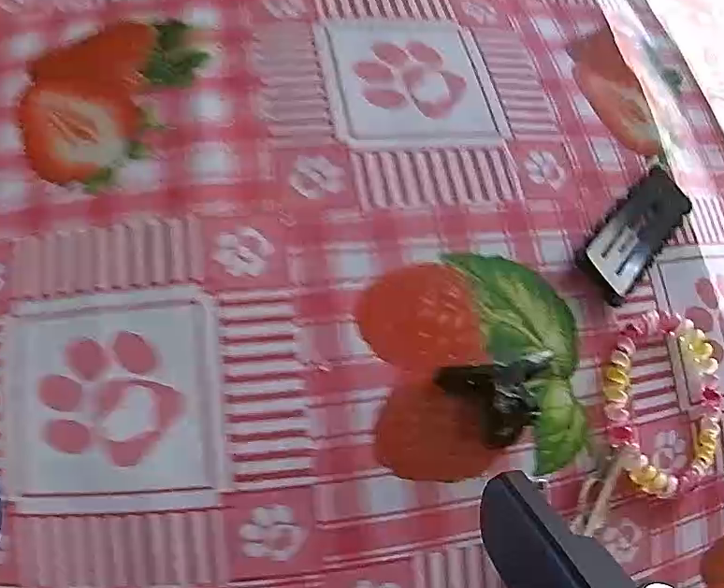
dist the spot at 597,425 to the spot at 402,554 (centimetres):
8.7
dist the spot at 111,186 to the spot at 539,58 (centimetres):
20.6
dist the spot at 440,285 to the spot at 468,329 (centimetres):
1.9
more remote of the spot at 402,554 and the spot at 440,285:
spot at 440,285
